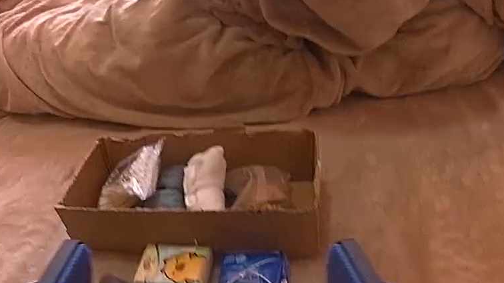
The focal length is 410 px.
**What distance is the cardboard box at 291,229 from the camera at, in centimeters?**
About 33.6 cm.

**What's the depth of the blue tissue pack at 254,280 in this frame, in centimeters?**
About 32.8 cm.

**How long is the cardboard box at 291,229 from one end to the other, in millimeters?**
About 269 mm.

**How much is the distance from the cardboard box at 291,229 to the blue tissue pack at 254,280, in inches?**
About 2.1 in.

